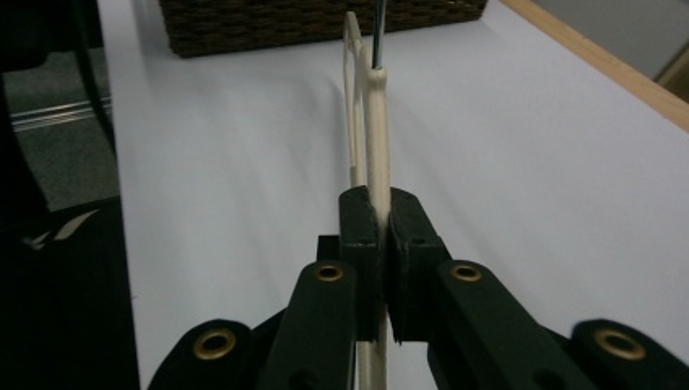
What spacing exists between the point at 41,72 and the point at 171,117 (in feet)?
4.761

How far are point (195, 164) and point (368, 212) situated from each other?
21.4cm

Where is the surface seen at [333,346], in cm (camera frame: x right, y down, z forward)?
(-0.2, 2.3, 5.3)

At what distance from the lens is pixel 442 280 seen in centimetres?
7.0

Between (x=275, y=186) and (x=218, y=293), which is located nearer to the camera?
(x=218, y=293)

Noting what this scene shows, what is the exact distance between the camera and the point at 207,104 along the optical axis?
0.311 m

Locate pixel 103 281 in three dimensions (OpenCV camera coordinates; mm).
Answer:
(-206, 75, 300)

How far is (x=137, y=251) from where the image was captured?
222mm

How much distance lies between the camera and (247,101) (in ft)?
1.045

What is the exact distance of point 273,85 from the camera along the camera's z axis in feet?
1.101

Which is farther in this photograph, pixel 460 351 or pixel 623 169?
pixel 623 169

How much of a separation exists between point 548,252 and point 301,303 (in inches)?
9.40

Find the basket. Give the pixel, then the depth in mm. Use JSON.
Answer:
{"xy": [325, 20], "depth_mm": 366}

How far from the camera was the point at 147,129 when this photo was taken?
28.8 centimetres

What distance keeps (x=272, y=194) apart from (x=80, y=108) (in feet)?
4.299

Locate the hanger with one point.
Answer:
[374,138]

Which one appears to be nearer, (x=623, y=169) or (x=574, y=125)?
(x=623, y=169)

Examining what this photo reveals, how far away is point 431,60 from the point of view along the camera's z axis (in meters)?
0.385

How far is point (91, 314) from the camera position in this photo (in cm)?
28.0
